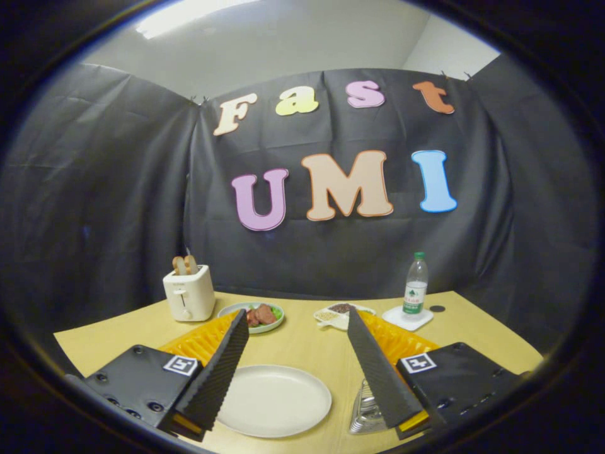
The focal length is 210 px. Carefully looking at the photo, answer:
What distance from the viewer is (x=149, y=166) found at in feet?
2.846

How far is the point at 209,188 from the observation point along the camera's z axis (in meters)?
1.022

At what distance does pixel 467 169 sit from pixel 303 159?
29.52 inches

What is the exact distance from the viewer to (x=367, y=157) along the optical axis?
79.4 cm

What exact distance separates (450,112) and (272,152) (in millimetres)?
944

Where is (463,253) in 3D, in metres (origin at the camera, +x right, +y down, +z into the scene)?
(0.674, 0.119, 0.664)

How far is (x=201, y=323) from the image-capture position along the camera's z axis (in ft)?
1.713

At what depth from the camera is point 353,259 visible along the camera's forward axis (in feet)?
2.691

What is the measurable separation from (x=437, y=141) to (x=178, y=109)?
1.502 m

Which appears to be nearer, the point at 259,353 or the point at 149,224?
the point at 259,353

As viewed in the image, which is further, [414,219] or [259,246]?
[259,246]

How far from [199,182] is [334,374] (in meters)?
1.166

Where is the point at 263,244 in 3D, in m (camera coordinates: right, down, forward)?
(-0.181, 0.090, 0.933)

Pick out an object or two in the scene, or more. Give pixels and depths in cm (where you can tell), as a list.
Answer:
- white coaster (406, 318): 48.5 cm
- white plate (274, 401)
- water bottle (415, 284)
- white toaster (188, 294): 52.2 cm
- silvery wire cutlery holder (365, 413)
- wooden table (303, 344): 42.8 cm

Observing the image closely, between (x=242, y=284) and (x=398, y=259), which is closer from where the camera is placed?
(x=398, y=259)

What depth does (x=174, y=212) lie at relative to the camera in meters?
1.024

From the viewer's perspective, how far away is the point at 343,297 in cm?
83.3

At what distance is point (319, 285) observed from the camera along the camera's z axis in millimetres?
860
